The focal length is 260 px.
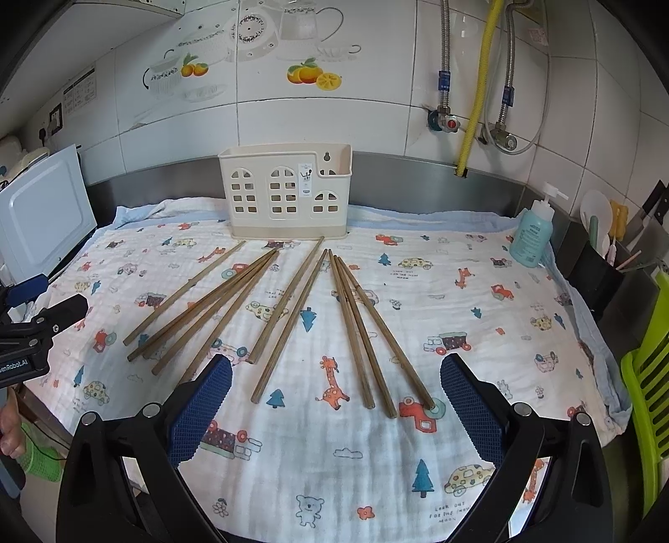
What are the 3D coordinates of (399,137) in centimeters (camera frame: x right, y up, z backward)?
(12.8, 28.5, -43.1)

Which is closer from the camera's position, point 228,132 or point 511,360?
point 511,360

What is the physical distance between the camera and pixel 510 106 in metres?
0.32

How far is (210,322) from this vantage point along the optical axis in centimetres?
26.6

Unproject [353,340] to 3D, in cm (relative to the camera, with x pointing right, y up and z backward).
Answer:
(2.0, -5.7, -25.6)

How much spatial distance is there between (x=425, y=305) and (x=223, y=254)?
29.7 cm

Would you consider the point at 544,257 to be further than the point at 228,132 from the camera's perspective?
No

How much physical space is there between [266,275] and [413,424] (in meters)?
0.25

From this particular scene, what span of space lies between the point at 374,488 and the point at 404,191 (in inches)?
19.21

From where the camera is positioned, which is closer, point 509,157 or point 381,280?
point 381,280

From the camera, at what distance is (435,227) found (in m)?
0.46

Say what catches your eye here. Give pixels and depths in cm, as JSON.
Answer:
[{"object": "cream slotted holder", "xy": [289, 196], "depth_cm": 35.4}, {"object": "printed cloth", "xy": [460, 318], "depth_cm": 28.3}]

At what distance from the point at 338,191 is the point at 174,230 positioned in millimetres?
324

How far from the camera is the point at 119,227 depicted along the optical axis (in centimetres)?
44.5

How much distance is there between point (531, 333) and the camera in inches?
10.32

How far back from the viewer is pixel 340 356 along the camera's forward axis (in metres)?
0.24

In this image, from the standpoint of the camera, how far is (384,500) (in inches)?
5.41

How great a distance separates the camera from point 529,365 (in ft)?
0.74
